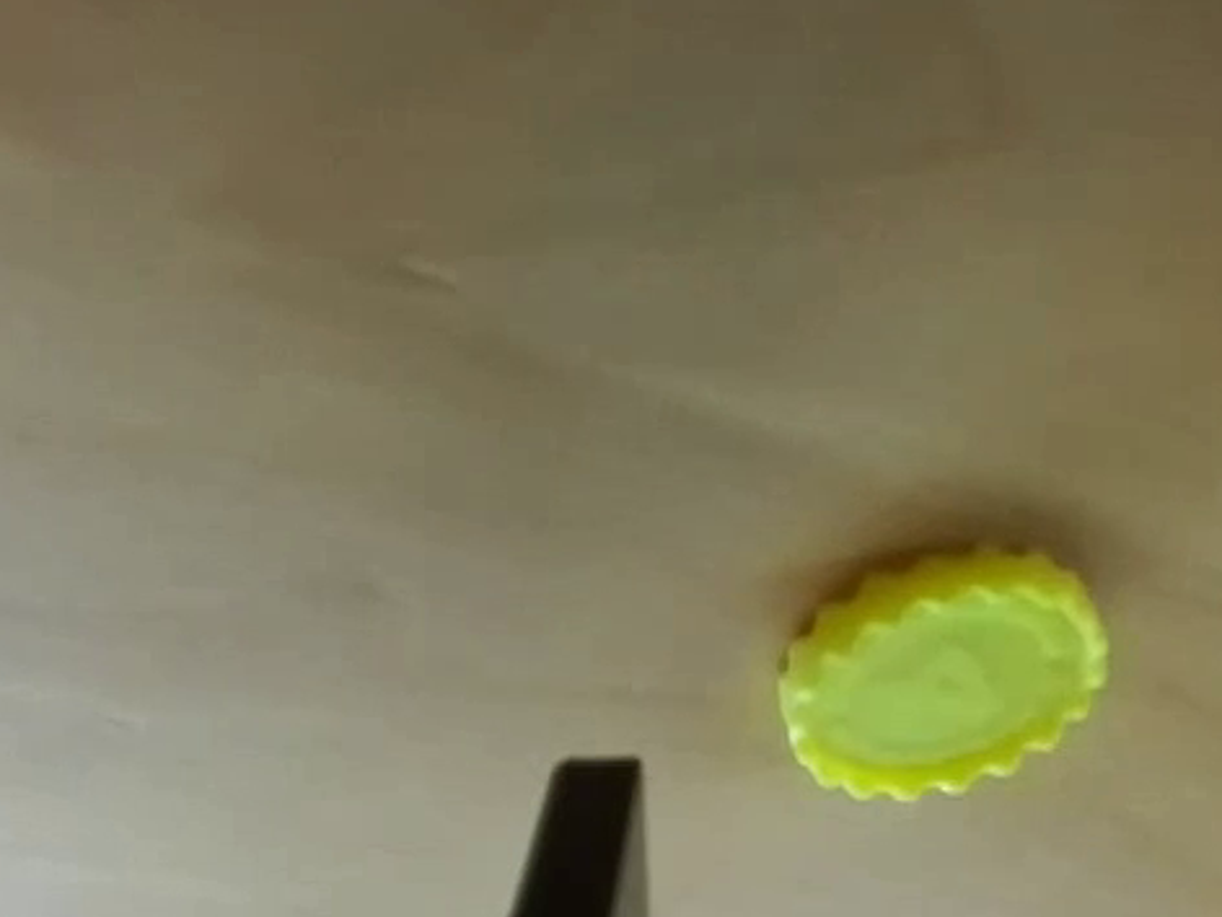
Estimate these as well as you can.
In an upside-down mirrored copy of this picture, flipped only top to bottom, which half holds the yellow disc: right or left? right
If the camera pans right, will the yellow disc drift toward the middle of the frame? yes
